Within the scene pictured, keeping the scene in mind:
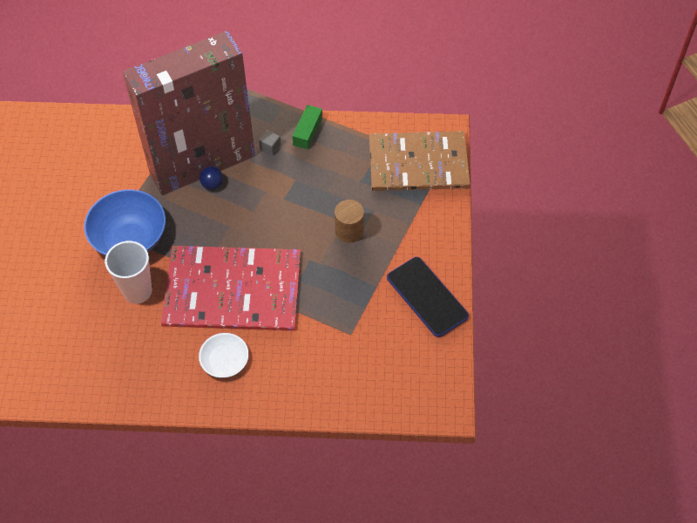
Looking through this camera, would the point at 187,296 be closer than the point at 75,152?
Yes

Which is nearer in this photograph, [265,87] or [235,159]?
[235,159]

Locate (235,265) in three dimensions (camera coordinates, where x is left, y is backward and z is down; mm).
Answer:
(196, -1930, 7)

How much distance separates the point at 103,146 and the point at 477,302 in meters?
1.202

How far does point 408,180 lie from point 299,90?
1348mm

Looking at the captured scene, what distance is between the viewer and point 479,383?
2797mm

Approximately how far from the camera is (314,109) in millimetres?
2084

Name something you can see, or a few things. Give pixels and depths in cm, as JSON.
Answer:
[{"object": "box", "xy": [192, 111], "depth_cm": 187.4}, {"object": "book", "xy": [418, 160], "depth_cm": 204.2}]

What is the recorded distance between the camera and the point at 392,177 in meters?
2.023

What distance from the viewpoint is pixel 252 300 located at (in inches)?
74.56

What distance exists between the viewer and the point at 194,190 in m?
2.025

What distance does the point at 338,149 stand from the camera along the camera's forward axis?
81.53 inches

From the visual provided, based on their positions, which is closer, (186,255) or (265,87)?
(186,255)

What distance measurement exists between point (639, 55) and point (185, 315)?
2.007m

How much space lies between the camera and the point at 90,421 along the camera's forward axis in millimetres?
1792

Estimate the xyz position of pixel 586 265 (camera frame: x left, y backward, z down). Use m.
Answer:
(-0.637, -2.975, 0.010)

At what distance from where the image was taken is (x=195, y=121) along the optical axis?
1.900 m

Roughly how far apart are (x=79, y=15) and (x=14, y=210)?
1.612 m
